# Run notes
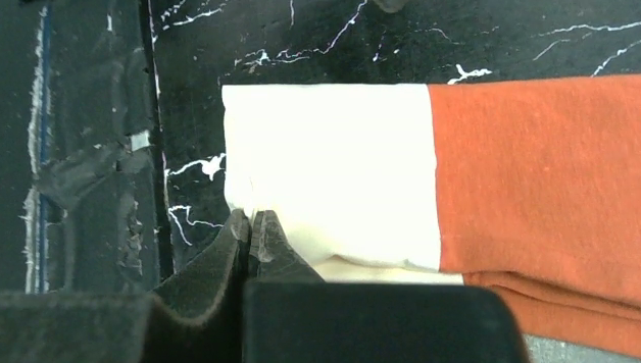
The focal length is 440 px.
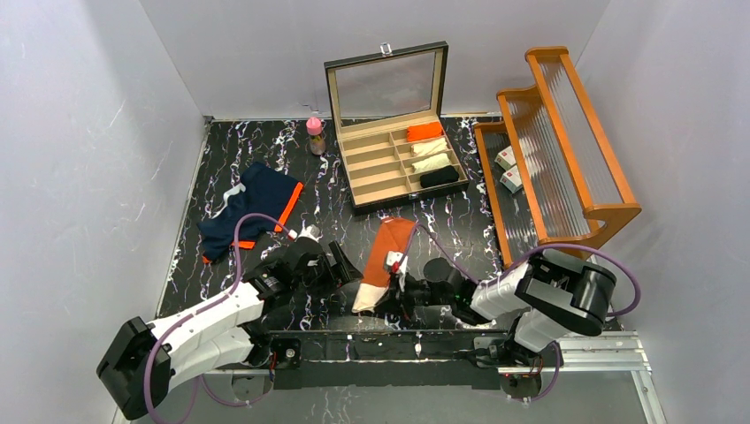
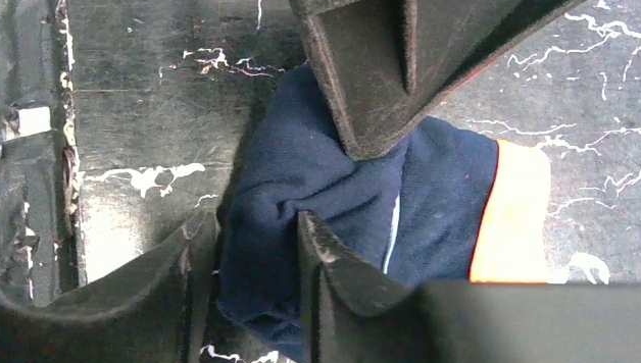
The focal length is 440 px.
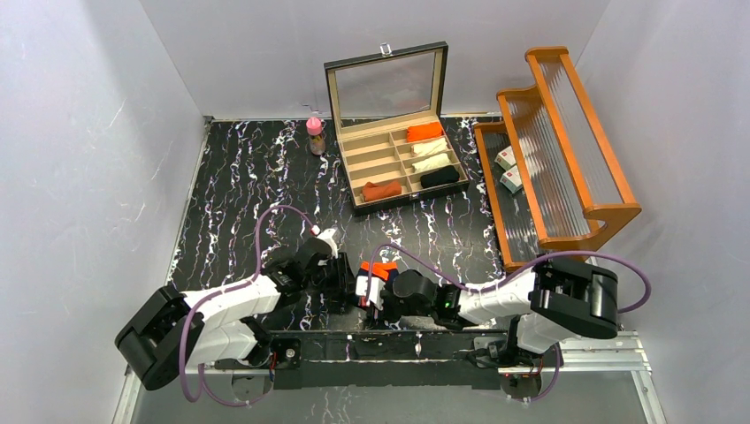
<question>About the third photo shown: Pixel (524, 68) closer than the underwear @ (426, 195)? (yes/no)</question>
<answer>no</answer>
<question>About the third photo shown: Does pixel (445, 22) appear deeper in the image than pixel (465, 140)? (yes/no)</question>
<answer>no</answer>
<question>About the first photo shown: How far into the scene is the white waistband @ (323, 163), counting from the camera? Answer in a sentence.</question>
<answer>It's roughly 15.8 cm from the lens.</answer>
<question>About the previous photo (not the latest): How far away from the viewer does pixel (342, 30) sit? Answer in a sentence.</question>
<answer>I'd estimate 10.8 cm.</answer>
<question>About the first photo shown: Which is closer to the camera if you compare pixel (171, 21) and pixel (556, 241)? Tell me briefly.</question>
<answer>Pixel (556, 241), I think.</answer>
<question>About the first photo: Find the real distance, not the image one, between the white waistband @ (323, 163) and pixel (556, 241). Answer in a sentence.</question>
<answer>I get 7.6 cm.</answer>
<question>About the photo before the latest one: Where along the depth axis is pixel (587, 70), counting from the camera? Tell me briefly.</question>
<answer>Approximately 21.7 cm.</answer>
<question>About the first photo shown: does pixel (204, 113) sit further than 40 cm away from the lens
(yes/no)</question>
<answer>no</answer>
